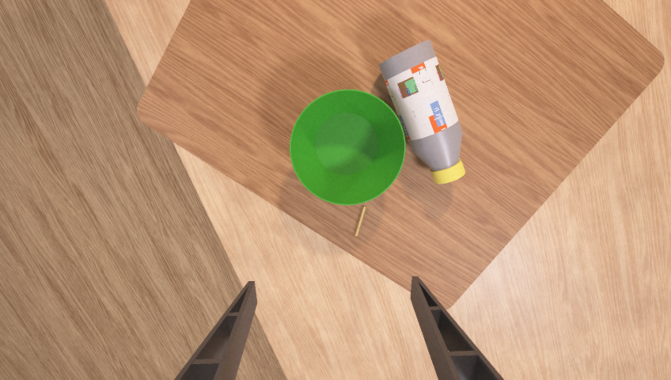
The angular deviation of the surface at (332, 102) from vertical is 23°.
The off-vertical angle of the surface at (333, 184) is 25°.
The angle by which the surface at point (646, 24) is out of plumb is 90°.
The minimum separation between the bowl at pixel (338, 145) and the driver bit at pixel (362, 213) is 3.6 centimeters.
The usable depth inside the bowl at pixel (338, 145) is 4.3 centimeters.
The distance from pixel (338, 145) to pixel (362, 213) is 7.9 centimeters.
